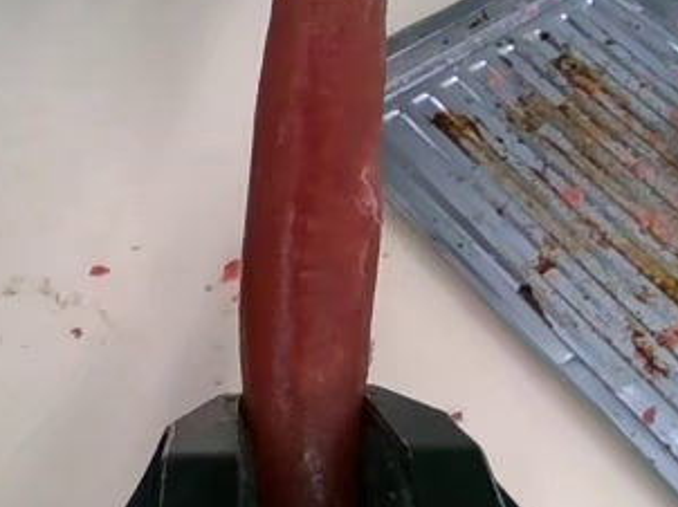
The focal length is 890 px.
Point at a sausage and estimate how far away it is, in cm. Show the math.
Position in the image: (313, 198)
Endpoints: (242, 335), (369, 339)
Span in pixels = √((369 − 242)² + (339 − 335)²) = 127 px
Actual span ≈ 1.3 cm
Depth = focal length × actual span / span in pixels = 890 × 1.3 / 127 = 9.1 cm
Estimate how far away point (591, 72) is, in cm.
28.7
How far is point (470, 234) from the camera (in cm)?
26.0
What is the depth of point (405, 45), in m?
0.290
